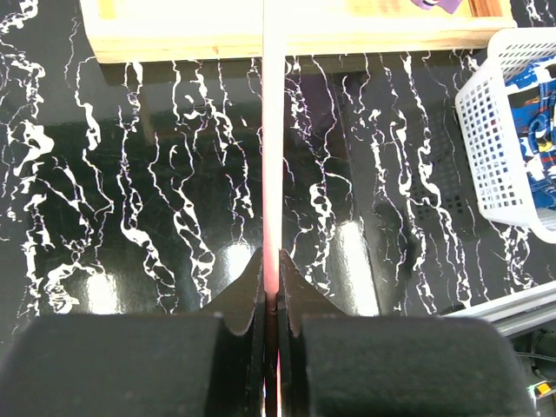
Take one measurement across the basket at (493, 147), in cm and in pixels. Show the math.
Physical span: about 24.1 cm
Opposite edges: (505, 29), (505, 223)
Apparent span = 223 - 29 = 194 px
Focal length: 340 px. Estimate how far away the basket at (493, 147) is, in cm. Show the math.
Depth = focal length * physical span / apparent span = 340 * 24.1 / 194 = 42.2 cm
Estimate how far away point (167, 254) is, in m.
0.368
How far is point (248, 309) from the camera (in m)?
0.080
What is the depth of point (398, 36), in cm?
44.8
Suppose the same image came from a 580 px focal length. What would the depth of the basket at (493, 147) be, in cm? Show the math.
Depth = focal length * physical span / apparent span = 580 * 24.1 / 194 = 72.1 cm
